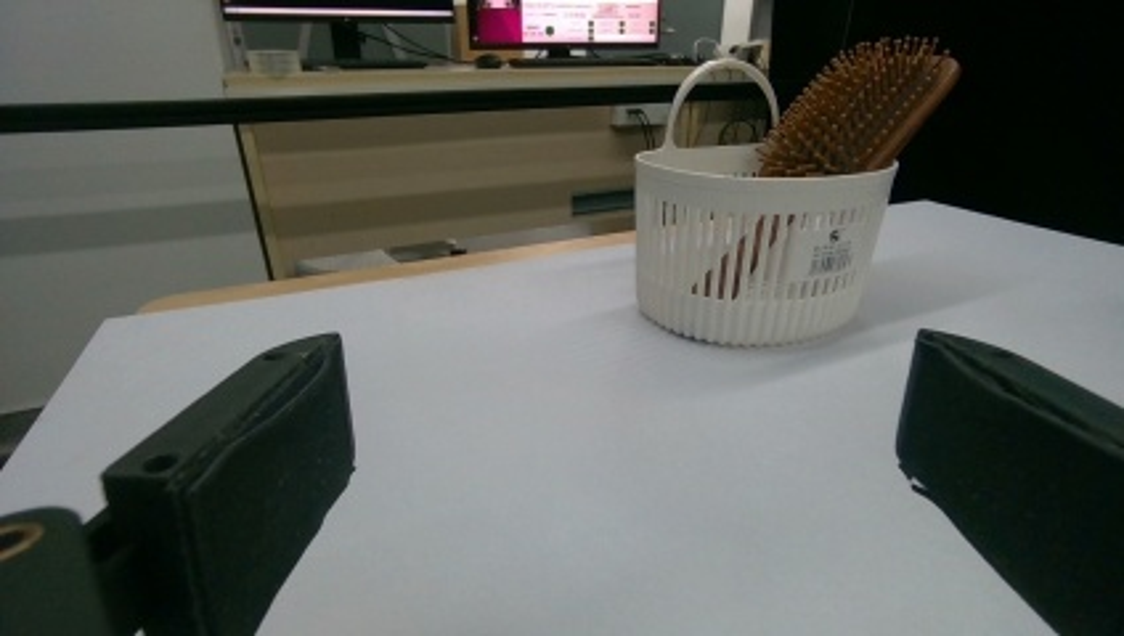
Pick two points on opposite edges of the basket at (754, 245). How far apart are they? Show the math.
Physical size ~ 14.3 cm
Edges: (636, 177), (873, 244)
Size in pixels = sqrt((873 - 636)**2 + (244 - 177)**2) = 246 px
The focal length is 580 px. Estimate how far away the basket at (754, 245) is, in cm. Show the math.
Depth = focal length * physical size / size in pixels = 580 * 14.3 / 246 = 33.7 cm
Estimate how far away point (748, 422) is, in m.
0.275
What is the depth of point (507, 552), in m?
0.204
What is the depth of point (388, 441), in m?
0.263
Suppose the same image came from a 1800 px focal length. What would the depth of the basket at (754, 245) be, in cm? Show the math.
Depth = focal length * physical size / size in pixels = 1800 * 14.3 / 246 = 104.6 cm
